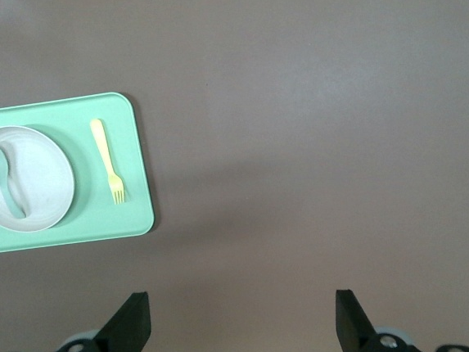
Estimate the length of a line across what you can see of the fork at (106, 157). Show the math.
Real span ~ 15.8 cm
Opposite edges: (94, 118), (121, 202)
Span in the image = sqrt((121 - 94)**2 + (202 - 118)**2) = 88 px
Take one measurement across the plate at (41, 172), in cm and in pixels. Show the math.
Real span ~ 18.9 cm
Opposite edges: (37, 131), (37, 231)
Span in the image = 231 - 131 = 100 px
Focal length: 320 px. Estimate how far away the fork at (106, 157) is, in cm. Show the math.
Depth = focal length * real span / span in the image = 320 * 15.8 / 88 = 57.5 cm
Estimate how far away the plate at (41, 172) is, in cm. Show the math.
Depth = focal length * real span / span in the image = 320 * 18.9 / 100 = 60.5 cm
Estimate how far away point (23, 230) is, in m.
0.595
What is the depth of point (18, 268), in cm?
62.6
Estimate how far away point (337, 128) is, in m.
0.562
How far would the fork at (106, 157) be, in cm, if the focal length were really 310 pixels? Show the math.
Depth = focal length * real span / span in the image = 310 * 15.8 / 88 = 55.7 cm
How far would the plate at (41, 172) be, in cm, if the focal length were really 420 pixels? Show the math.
Depth = focal length * real span / span in the image = 420 * 18.9 / 100 = 79.4 cm
